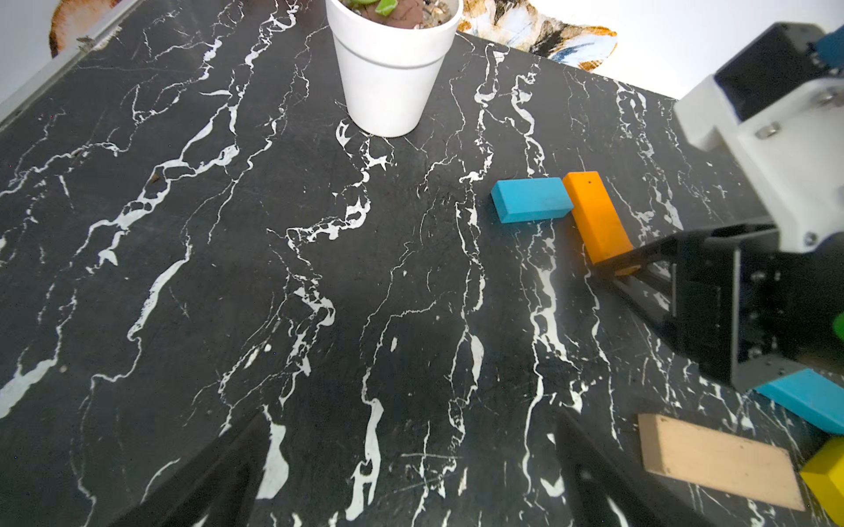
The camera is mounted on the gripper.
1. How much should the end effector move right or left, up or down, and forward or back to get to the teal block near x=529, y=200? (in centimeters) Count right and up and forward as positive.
+9.2, +1.9, +16.5
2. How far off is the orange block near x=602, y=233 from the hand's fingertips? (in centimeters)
21.4
